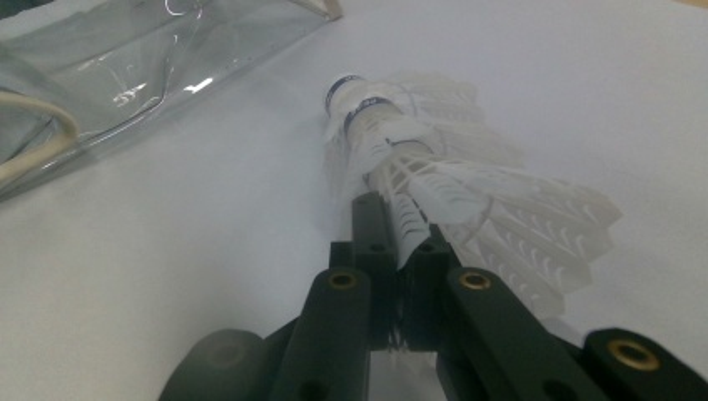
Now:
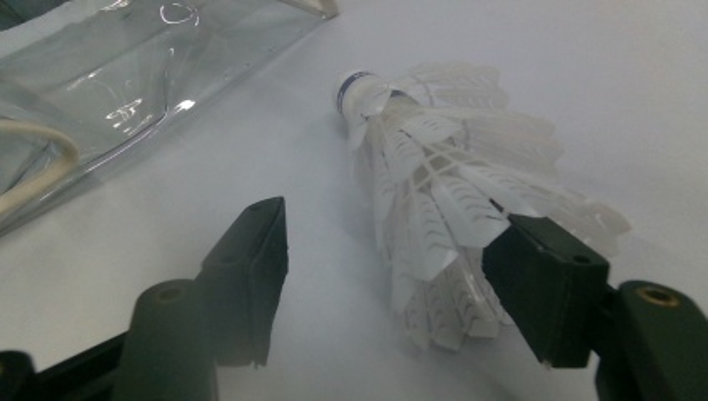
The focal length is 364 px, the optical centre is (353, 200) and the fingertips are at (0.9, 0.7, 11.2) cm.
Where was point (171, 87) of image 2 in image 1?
[170, 76]
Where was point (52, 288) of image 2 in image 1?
[39, 254]
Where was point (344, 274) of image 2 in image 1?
[311, 265]
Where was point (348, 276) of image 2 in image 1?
[313, 267]
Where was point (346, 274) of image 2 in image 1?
[312, 265]
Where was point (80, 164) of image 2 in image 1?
[79, 141]
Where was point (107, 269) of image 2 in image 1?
[92, 242]
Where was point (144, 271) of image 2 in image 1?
[126, 246]
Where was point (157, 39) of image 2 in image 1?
[161, 30]
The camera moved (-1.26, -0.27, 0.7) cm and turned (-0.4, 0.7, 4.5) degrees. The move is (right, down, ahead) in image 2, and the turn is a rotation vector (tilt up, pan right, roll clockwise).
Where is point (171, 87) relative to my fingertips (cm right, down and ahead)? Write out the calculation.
Match in image 1: (170, 76)
Lens distortion: small, but the shift is too small to rely on once the turn is undone
Estimated depth ~ 22.7 cm
Right of the camera ~ -11.5 cm
Down from the camera ~ -7.1 cm
Offset = (right, down, depth) - fingertips = (-11.5, -7.1, 22.7) - (0.9, 0.7, 11.2) = (-12.4, -7.8, 11.5) cm
If I closed now, would that point be between the fingertips? no
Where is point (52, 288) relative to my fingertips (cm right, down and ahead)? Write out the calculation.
Match in image 1: (39, 254)
Lens distortion: small, but the shift is too small to rely on once the turn is undone
Estimated depth ~ 15.5 cm
Right of the camera ~ -13.0 cm
Down from the camera ~ 3.8 cm
Offset = (right, down, depth) - fingertips = (-13.0, 3.8, 15.5) - (0.9, 0.7, 11.2) = (-13.9, 3.1, 4.3) cm
If I closed now, would that point be between the fingertips? no
